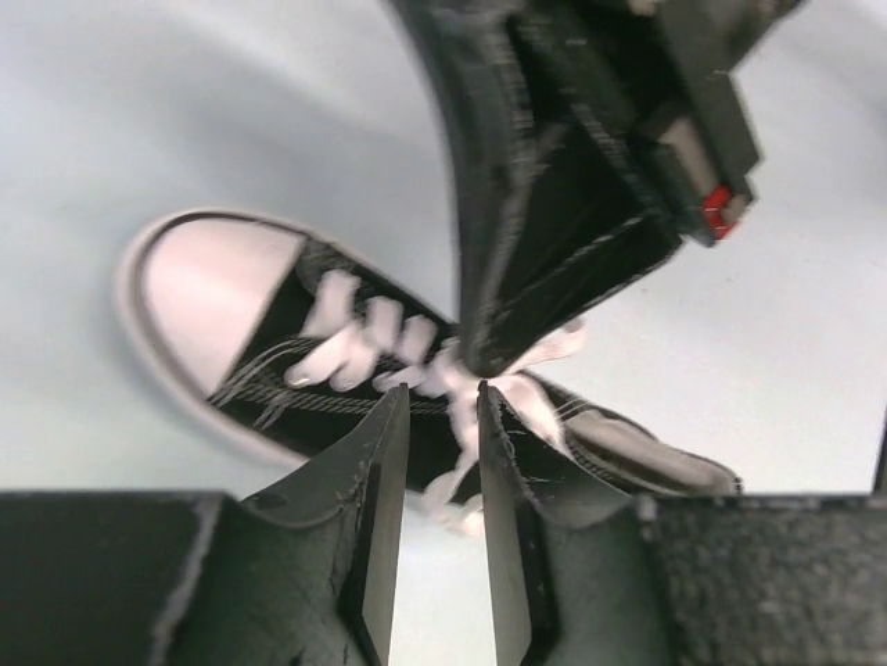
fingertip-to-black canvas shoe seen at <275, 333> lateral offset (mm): 62 to the left
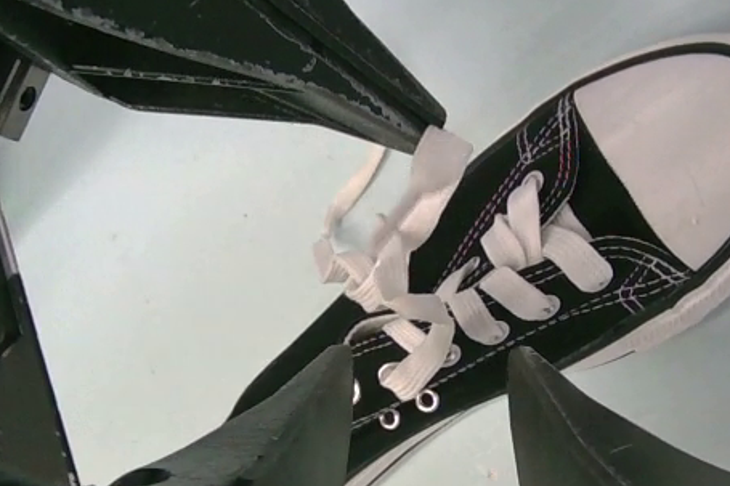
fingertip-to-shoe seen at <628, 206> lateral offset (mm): 56 to the right
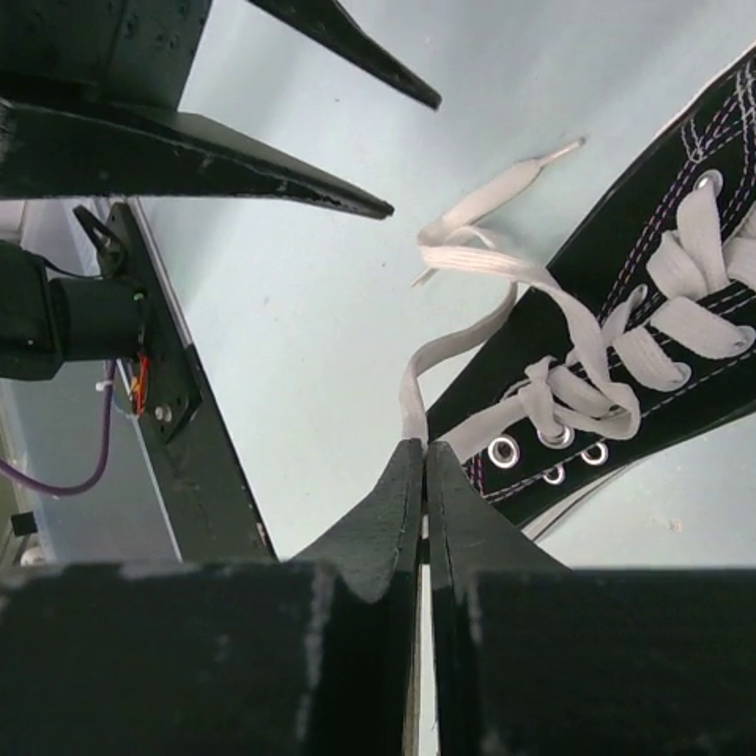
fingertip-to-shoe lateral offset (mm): 71 to the right
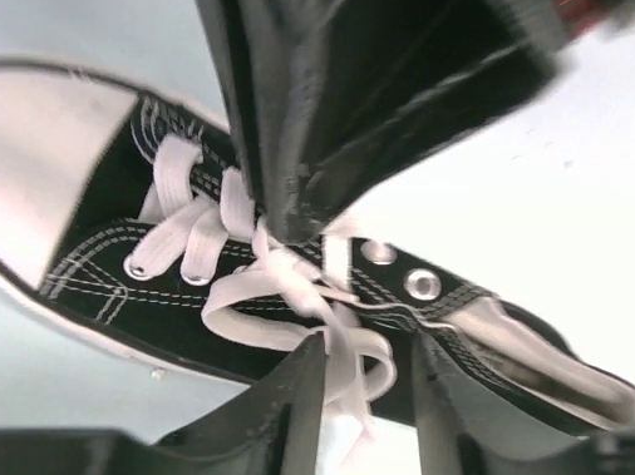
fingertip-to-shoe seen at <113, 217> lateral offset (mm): 77 to the left
